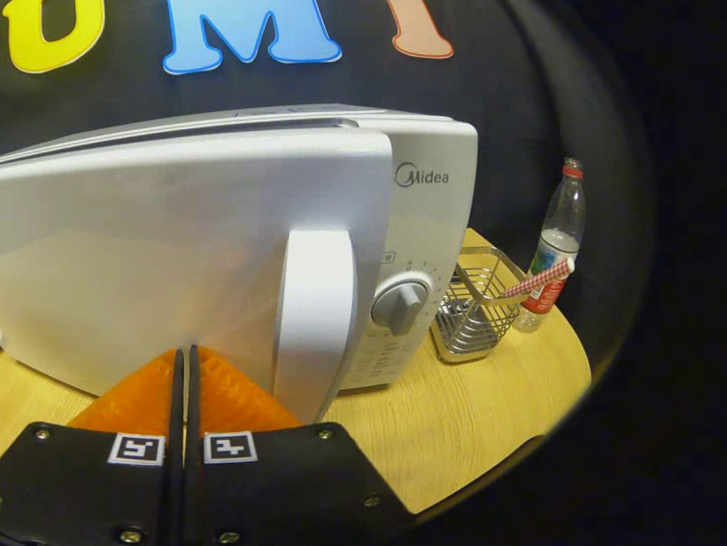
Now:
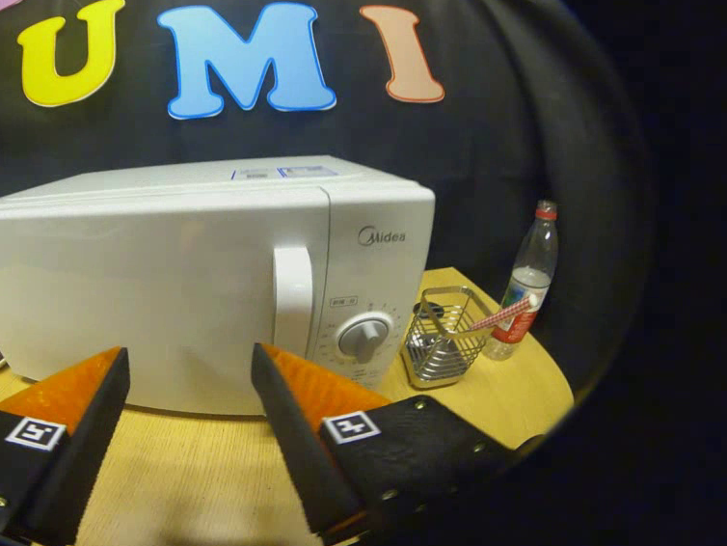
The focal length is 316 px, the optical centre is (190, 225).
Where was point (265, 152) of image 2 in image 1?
[269, 103]
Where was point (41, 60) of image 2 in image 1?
[28, 28]
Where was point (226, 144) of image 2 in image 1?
[227, 98]
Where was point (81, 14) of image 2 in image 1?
out of view
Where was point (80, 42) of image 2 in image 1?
[67, 8]
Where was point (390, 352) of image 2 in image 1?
[427, 321]
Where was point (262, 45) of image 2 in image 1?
[260, 0]
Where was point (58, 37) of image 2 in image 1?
[44, 5]
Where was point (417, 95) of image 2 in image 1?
[425, 51]
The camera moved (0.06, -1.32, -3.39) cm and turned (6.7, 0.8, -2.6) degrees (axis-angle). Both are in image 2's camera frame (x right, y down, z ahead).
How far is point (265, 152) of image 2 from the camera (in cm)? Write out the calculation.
In image 1: (269, 103)
Lens distortion: too large to triangulate
Depth ~ 59.3 cm
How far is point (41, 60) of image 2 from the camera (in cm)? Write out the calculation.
In image 1: (28, 28)
Lens distortion: too large to triangulate
Depth ~ 61.9 cm
